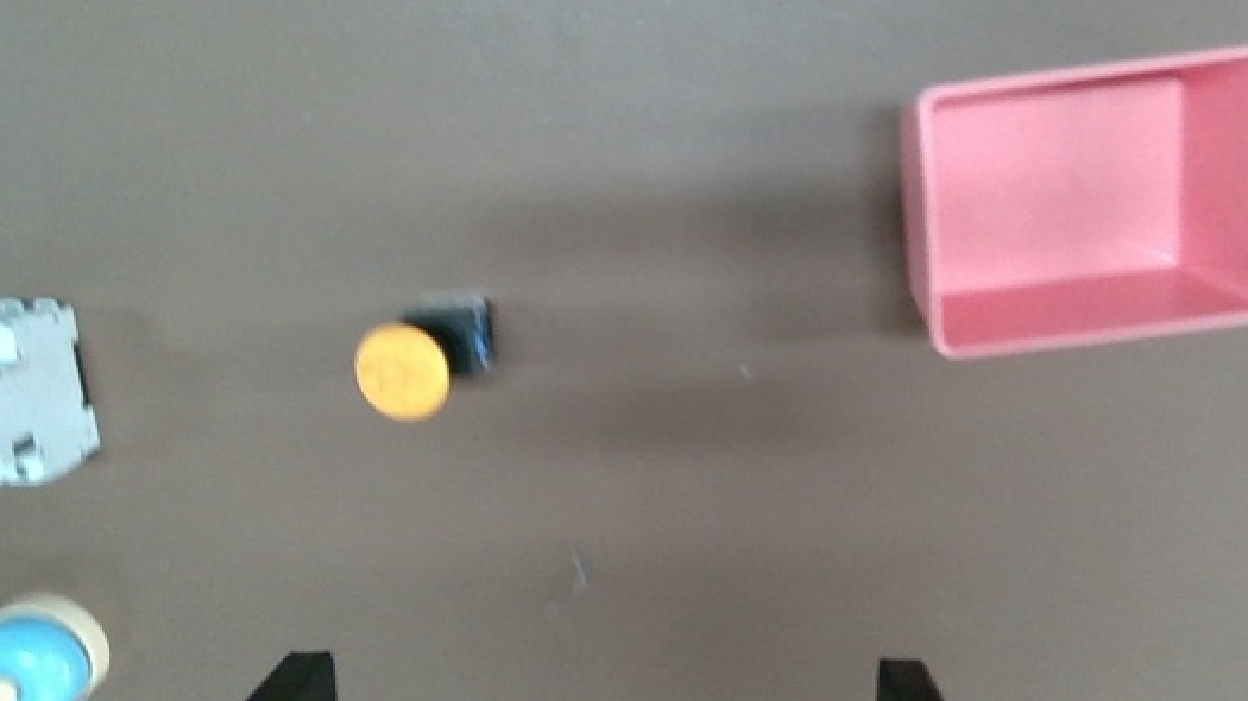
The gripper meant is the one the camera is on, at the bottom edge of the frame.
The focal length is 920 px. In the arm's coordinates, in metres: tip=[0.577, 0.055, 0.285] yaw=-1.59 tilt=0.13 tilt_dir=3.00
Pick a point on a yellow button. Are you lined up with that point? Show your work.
Yellow button: pixel (400, 369)
Spot straight below the gripper: (657, 324)
Gap right in the image ≈ -0.104 m
Gap up in the image ≈ -0.002 m
Image right, in the arm's axes = (cos(yaw), sin(yaw)) = (cos(-1.59), sin(-1.59)) = (-0.019, -1.000)
Image up, in the arm's axes = (-sin(yaw), cos(yaw)) = (1.000, -0.019)
Move = gap right · image right + gap up · image up = -0.104 · (-0.019, -1.000) + (-0.002) · (1.000, -0.019) = (0.000, 0.104) m
New position = tip + move = (0.577, 0.055) + (0.000, 0.104) = (0.577, 0.159) m
Length of the move = √(0.000² + 0.104²) = 0.104 m
Lined up (within 0.02 m)? 0.104 ≥ 0.02, so no
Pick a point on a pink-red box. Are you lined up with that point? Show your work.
Pink-red box: pixel (1106, 200)
Spot straight below the gripper: (657, 324)
Gap right in the image ≈ 0.211 m
Gap up in the image ≈ 0.058 m
Image right, in the arm's axes = (cos(yaw), sin(yaw)) = (cos(-1.59), sin(-1.59)) = (-0.019, -1.000)
Image up, in the arm's axes = (-sin(yaw), cos(yaw)) = (1.000, -0.019)
Move = gap right · image right + gap up · image up = 0.211 · (-0.019, -1.000) + 0.058 · (1.000, -0.019) = (0.054, -0.212) m
New position = tip + move = (0.577, 0.055) + (0.054, -0.212) = (0.631, -0.157) m
Length of the move = √(0.054² + (-0.212)²) = 0.219 m
Lined up (within 0.02 m)? 0.219 ≥ 0.02, so no
